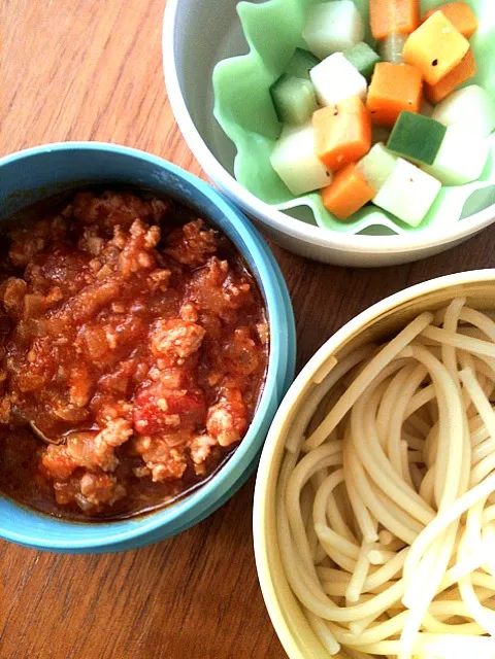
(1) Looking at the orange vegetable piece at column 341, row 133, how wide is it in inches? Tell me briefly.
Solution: About 0.5 inches across.
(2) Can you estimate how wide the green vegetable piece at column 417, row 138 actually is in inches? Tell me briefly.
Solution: Approximately 0.4 inches.
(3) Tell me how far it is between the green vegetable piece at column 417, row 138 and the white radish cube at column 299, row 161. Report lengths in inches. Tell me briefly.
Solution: Around 1.0 inches, point to point.
